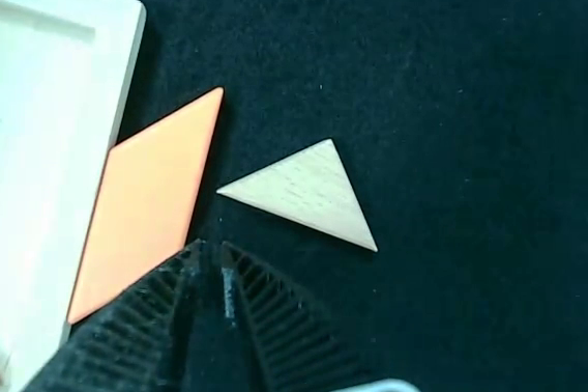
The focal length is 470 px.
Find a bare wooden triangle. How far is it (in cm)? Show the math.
Position in the image: (309, 194)
Edge pixels: (296, 222), (327, 139)
Apparent size = sqrt((327 - 296)**2 + (222 - 139)**2) = 89 px
Actual size ~ 2.5 cm
Distance = focal length * actual size / apparent size = 470 * 2.5 / 89 = 13.2 cm
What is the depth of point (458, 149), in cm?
14.2
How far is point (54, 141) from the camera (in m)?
0.128
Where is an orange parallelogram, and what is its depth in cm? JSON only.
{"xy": [148, 206], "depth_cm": 12.7}
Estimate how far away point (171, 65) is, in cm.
13.3
